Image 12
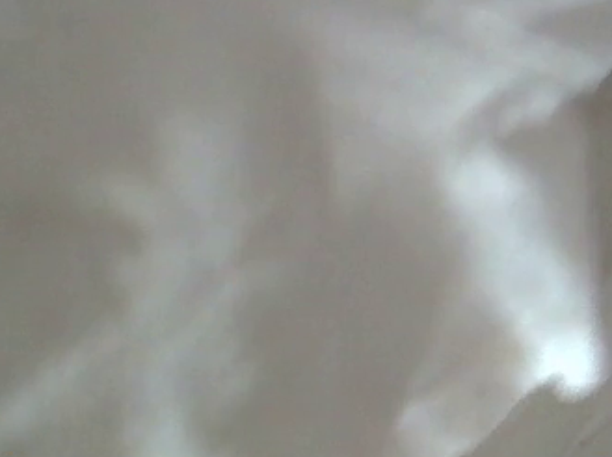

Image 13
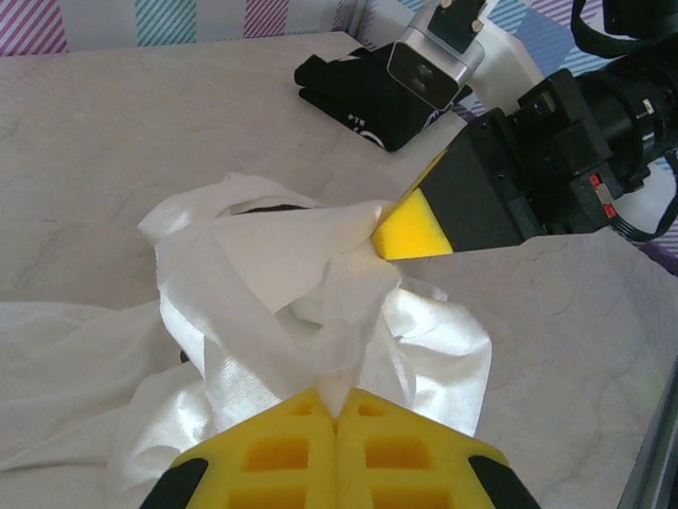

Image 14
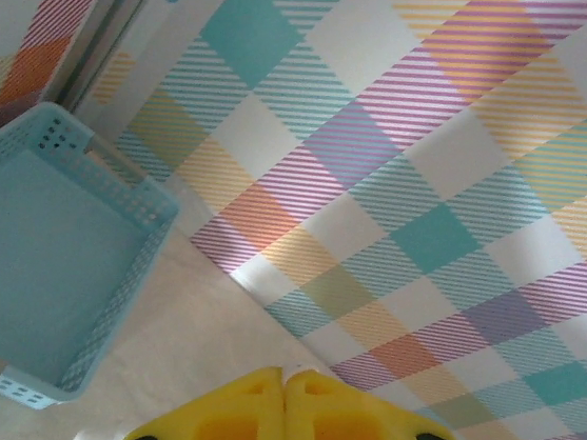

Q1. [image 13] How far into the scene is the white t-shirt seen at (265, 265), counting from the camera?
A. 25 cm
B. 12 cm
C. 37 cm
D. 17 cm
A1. D.

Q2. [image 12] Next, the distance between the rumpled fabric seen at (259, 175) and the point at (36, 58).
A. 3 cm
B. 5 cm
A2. B.

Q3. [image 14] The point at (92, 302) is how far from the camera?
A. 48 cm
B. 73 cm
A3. A.

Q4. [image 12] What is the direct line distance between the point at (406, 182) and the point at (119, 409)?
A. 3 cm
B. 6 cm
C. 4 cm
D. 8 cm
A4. D.

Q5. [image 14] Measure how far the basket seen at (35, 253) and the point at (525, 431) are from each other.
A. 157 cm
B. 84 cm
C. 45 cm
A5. B.

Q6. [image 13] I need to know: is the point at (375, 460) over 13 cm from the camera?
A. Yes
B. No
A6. B.

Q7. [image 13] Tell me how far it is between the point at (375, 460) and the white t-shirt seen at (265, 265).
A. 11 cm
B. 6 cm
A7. A.

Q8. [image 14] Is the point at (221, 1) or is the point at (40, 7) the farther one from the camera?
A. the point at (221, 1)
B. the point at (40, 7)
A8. A.

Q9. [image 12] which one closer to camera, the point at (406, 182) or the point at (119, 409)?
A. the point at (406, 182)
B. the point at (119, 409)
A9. B.

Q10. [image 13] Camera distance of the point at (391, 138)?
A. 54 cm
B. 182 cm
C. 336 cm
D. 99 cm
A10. A.

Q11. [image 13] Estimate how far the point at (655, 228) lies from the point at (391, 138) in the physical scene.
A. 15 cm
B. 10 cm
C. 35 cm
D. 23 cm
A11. C.

